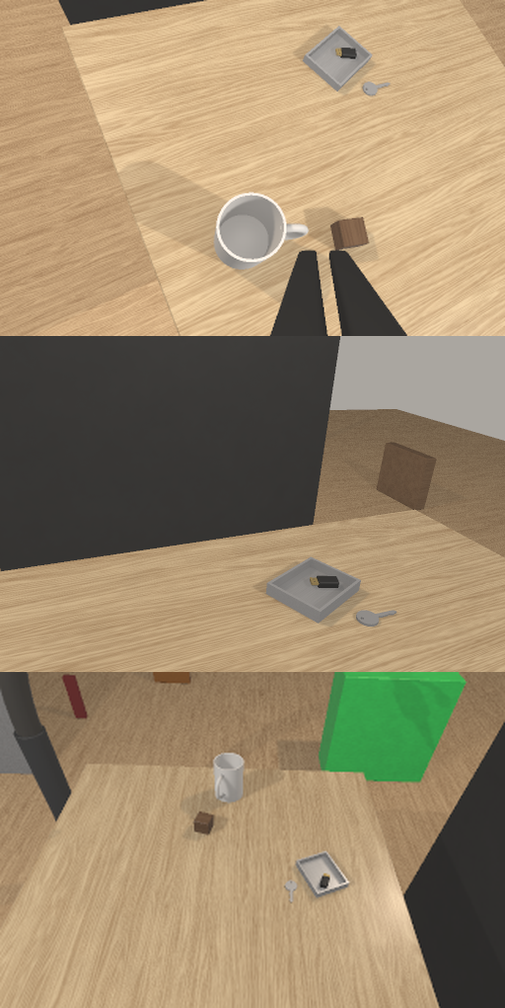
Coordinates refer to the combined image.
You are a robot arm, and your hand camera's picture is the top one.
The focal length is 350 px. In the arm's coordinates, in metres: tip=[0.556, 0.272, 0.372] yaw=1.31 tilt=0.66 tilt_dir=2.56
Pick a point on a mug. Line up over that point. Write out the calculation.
Mug: pixel (251, 231)
Going straight down, the gripper lands at: (238, 285)
Error right in the image: about 0.014 m
Error up in the image: about 0.070 m
Image right, in the arm's axes = (cos(yaw), sin(yaw)) = (cos(1.31), sin(1.31)) = (0.258, 0.966)
Image up, in the arm's axes = (-sin(yaw), cos(yaw)) = (-0.966, 0.258)
Move = error right * image right + error up * image up = 0.014 * (0.258, 0.966) + 0.070 * (-0.966, 0.258) = (-0.064, 0.032) m
Goal = tip + move = (0.556, 0.272) + (-0.064, 0.032) = (0.492, 0.304) m
Distance to move = sqrt((-0.064)^2 + 0.032^2) = 0.072 m
Lined up before the move (within 0.02 m)? 0.072 >= 0.02, so no
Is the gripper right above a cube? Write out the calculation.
Cube: pixel (350, 233)
Going straight down, the gripper lands at: (238, 285)
Error right in the image: about 0.143 m
Error up in the image: about 0.067 m
Image right, in the arm's axes = (cos(yaw), sin(yaw)) = (cos(1.31), sin(1.31)) = (0.258, 0.966)
Image up, in the arm's axes = (-sin(yaw), cos(yaw)) = (-0.966, 0.258)
Move = error right * image right + error up * image up = 0.143 * (0.258, 0.966) + 0.067 * (-0.966, 0.258) = (-0.028, 0.155) m
Goal = tip + move = (0.556, 0.272) + (-0.028, 0.155) = (0.528, 0.427) m
Distance to move = sqrt((-0.028)^2 + 0.155^2) = 0.158 m
Lined up (within 0.02 m)? 0.158 >= 0.02, so no
